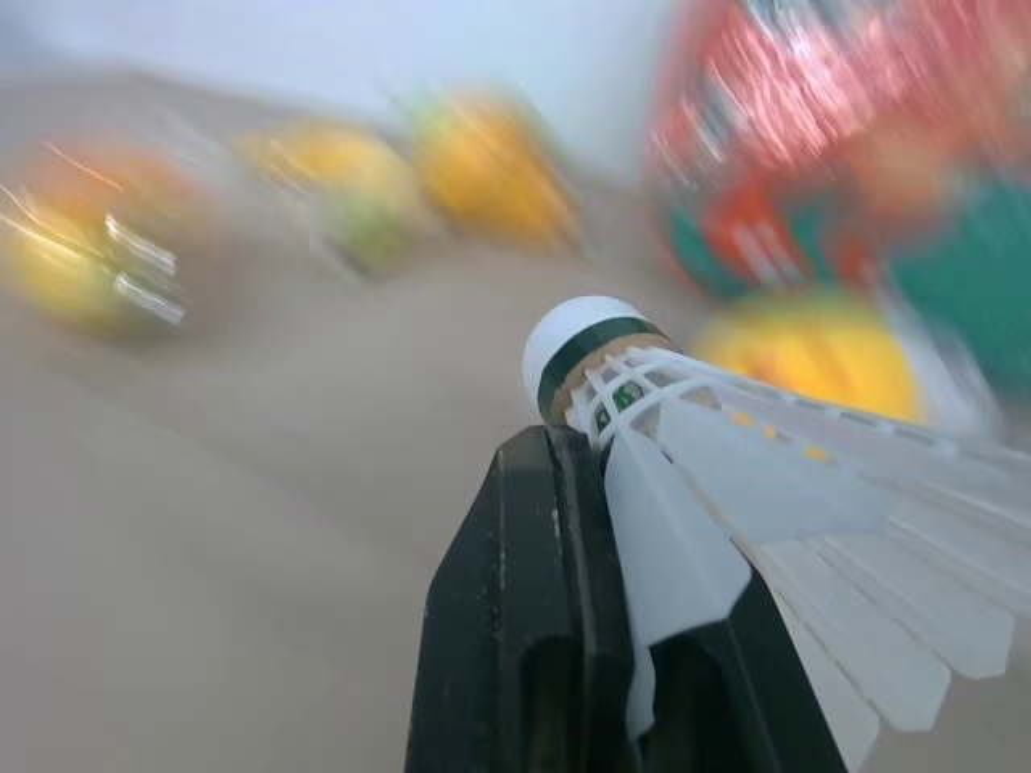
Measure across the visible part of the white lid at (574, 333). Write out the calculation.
Physical size ≈ 2.3 cm
Edges: (522, 375), (616, 300)
Size in pixels = √((616 − 522)² + (375 − 300)²) = 120 px
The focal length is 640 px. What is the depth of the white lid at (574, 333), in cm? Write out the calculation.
Distance from the camera = focal length × physical size ÷ size in pixels = 640 × 2.3 ÷ 120 = 12.3 cm
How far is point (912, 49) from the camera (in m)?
0.232
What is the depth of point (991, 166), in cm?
22.4
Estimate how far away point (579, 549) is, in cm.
6.5
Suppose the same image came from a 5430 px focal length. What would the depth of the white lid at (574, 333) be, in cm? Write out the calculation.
Distance from the camera = focal length × physical size ÷ size in pixels = 5430 × 2.3 ÷ 120 = 104.1 cm
